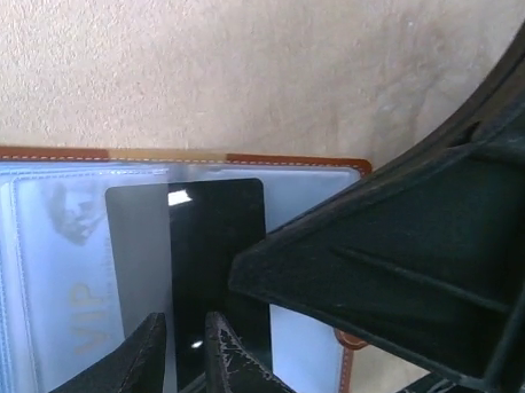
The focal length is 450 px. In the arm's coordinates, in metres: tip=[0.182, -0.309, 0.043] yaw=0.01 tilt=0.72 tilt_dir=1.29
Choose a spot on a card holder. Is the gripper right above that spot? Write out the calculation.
Card holder: at (18, 331)
Spot straight below the gripper: (174, 306)
Gap right in the image ≈ -0.056 m
Gap up in the image ≈ -0.008 m
Image right, in the arm's axes = (cos(yaw), sin(yaw)) = (cos(0.01), sin(0.01)) = (1.000, 0.010)
Image up, in the arm's axes = (-sin(yaw), cos(yaw)) = (-0.010, 1.000)
Move = gap right * image right + gap up * image up = -0.056 * (1.000, 0.010) + (-0.008) * (-0.010, 1.000) = (-0.056, -0.009) m
New position = tip + move = (0.182, -0.309) + (-0.056, -0.009) = (0.126, -0.318) m
Distance to move = sqrt((-0.056)^2 + (-0.009)^2) = 0.057 m
Lined up (within 0.02 m)? 0.057 >= 0.02, so no
